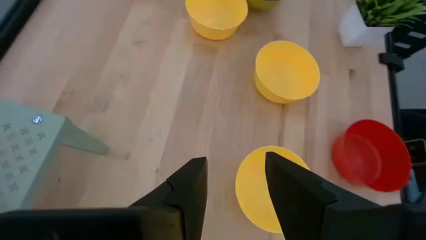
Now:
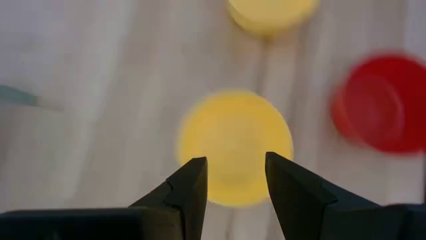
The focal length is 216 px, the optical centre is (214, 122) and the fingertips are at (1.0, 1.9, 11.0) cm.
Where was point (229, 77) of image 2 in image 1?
[258, 132]
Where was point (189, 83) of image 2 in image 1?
[229, 135]
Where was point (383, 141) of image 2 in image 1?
[371, 181]
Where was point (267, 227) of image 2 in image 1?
out of view
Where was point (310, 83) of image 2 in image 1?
[316, 137]
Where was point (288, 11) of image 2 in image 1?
[299, 90]
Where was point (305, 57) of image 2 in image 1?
[310, 120]
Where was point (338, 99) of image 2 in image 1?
[339, 150]
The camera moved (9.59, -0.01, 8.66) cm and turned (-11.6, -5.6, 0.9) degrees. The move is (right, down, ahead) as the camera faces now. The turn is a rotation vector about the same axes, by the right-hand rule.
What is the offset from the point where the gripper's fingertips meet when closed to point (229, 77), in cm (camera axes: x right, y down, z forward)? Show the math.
In image 1: (258, 132)
Lens distortion: small
Without the rotation = (258, 132) rotated by (11.6, 5.6, -0.9) degrees = (281, 87)
Shift in x = 281 - 229 = 52 px
Pixels from centre = 281 - 214 = 67 px
Depth = (focal length × move right - pixels from centre × move ahead) / shift = (216 × 9.59 - 67 × 8.66) / 52 = (2071.44 - 580.22) / 52 = 1491.22 / 52 = 28.7 cm
Right of the camera = (x - centre x) × depth / focal length = (229 - 214) × 28.7 / 216 = 2.0 cm
Down from the camera = (y - centre y) × depth / focal length = (77 - 122) × 28.7 / 216 = -6.0 cm
From the fingertips = (right, down, depth) - fingertips = (2.0, -6.0, 28.7) - (1.0, 1.9, 11.0) = (1.0, -7.9, 17.7) cm
Between the fingers? no
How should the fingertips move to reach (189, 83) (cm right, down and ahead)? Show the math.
In image 1: (229, 135)
Lens distortion: small
Without the rotation = (229, 135) rotated by (11.6, 5.6, -0.9) degrees = (251, 90)
Shift in x = 251 - 189 = 62 px
Pixels from centre = 251 - 214 = 37 px
Depth = (focal length × move right - pixels from centre × move ahead) / shift = (216 × 9.59 - 37 × 8.66) / 62 = (2071.44 - 320.42) / 62 = 1751.02 / 62 = 28.2 cm
Right of the camera = (x - centre x) × depth / focal length = (189 - 214) × 28.2 / 216 = -3.3 cm
Down from the camera = (y - centre y) × depth / focal length = (83 - 122) × 28.2 / 216 = -5.1 cm
From the fingertips = (right, down, depth) - fingertips = (-3.3, -5.1, 28.2) - (1.0, 1.9, 11.0) = (-4.3, -7.0, 17.2) cm
Between the fingers? no
